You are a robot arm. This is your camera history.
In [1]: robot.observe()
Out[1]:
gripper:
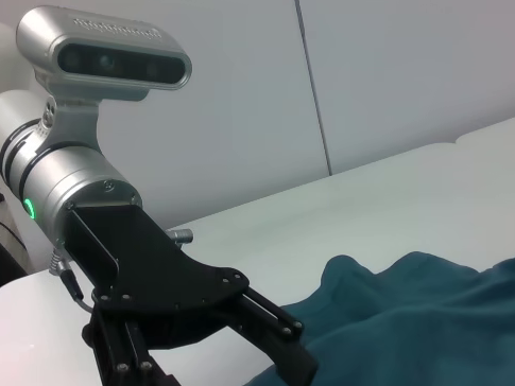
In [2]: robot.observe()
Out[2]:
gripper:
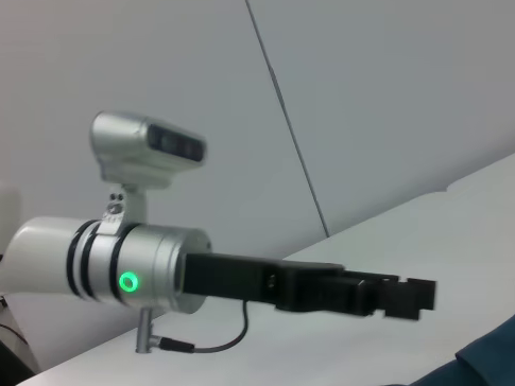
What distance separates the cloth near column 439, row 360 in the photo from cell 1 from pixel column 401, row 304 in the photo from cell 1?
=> approximately 82 millimeters
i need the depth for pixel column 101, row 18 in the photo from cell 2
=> approximately 704 millimeters
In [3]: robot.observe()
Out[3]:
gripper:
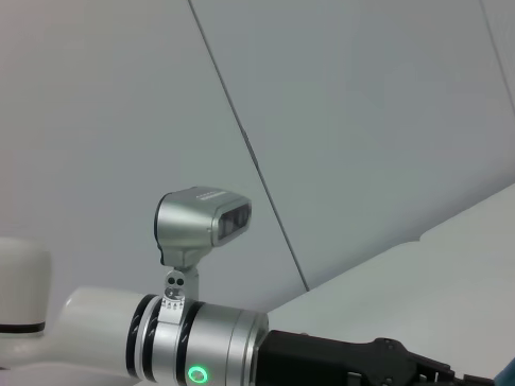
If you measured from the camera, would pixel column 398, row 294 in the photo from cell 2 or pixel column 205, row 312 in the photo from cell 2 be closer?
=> pixel column 398, row 294 in the photo from cell 2
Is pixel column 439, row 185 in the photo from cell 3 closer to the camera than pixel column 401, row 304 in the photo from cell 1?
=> no
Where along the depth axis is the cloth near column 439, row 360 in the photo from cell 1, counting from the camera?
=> approximately 432 millimeters
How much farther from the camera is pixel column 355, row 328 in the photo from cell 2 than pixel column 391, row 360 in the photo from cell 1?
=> 147 millimeters
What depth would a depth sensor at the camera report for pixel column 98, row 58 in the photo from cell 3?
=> approximately 731 millimeters
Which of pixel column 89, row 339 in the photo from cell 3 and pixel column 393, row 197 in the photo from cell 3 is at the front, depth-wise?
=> pixel column 89, row 339 in the photo from cell 3
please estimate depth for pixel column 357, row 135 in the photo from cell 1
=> approximately 831 millimeters
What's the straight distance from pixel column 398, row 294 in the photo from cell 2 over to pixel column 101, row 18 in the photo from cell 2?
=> approximately 475 millimeters
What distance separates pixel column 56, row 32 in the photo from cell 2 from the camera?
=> approximately 695 millimeters
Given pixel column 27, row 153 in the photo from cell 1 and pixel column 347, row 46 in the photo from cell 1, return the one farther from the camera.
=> pixel column 347, row 46 in the photo from cell 1
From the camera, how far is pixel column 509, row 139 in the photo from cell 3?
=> approximately 916 millimeters
